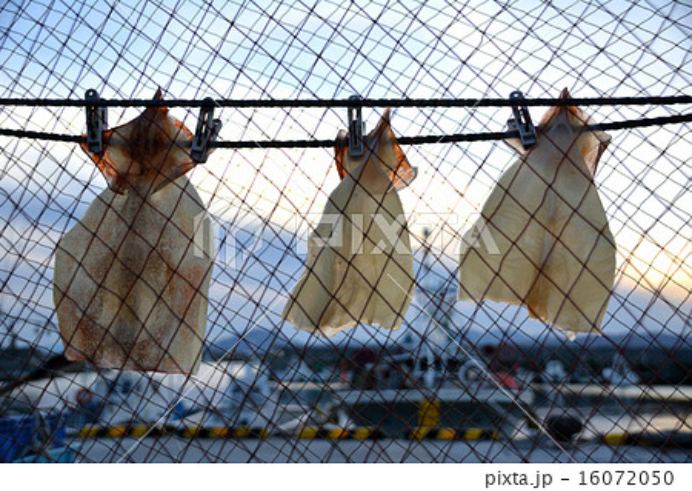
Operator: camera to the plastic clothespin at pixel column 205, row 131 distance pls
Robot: Around 34.5in.
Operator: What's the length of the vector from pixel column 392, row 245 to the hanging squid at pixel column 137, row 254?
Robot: Best guess: 10.1in.
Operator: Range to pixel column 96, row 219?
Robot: It's roughly 36.1in from the lens.
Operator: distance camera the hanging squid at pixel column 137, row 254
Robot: Looks like 35.8in.
